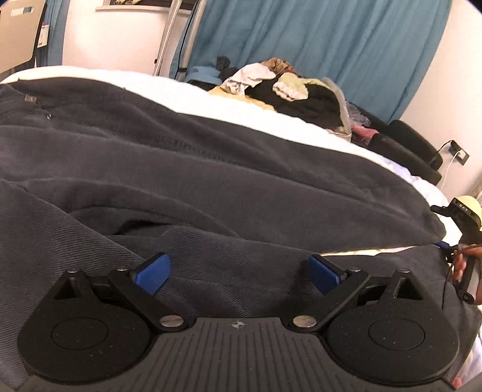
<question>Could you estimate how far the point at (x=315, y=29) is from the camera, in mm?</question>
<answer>It's roughly 1038 millimetres from the lens.</answer>
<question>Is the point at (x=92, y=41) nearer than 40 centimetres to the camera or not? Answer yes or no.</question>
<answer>no</answer>
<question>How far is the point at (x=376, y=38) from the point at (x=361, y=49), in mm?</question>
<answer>Estimated: 176 millimetres.</answer>
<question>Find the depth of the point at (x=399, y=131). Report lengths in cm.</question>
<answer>It's roughly 134.1 centimetres from the lens.</answer>
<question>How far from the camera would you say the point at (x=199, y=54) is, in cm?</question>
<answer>The point at (x=199, y=54) sits about 111.3 centimetres away.</answer>
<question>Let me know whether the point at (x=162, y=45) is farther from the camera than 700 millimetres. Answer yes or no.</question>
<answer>yes</answer>
